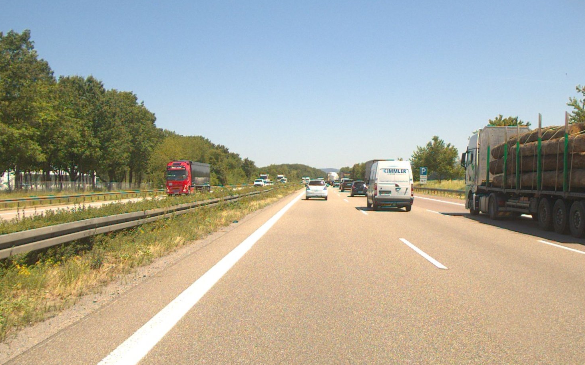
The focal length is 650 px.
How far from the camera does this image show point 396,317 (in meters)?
7.28

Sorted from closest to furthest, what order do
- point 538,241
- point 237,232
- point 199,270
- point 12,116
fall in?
point 199,270, point 538,241, point 237,232, point 12,116

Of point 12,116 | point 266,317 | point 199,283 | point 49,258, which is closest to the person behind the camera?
point 266,317

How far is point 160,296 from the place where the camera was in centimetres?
845

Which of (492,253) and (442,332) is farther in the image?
(492,253)

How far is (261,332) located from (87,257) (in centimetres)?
623

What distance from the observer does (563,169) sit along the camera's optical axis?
66.2ft

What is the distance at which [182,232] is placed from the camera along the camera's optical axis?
16.9 m

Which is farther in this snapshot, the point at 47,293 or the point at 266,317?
the point at 47,293

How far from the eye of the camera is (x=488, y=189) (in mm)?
28457

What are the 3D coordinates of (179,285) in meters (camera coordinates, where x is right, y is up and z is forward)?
(-1.61, -1.41, 9.36)

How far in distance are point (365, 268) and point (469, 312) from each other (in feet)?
12.6

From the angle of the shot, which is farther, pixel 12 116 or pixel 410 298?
pixel 12 116

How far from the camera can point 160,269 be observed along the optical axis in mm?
11550

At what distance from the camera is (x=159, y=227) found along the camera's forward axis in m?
17.1

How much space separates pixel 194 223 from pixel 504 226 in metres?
10.7

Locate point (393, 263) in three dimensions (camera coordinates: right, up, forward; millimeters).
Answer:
(1881, -1446, 11954)

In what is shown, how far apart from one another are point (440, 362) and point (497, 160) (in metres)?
23.7

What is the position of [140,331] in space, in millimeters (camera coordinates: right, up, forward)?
(-1514, -1419, 6567)

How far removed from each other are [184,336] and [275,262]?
227 inches

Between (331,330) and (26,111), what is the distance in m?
81.4

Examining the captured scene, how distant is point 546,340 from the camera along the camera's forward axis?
20.0ft

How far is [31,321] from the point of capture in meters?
7.23
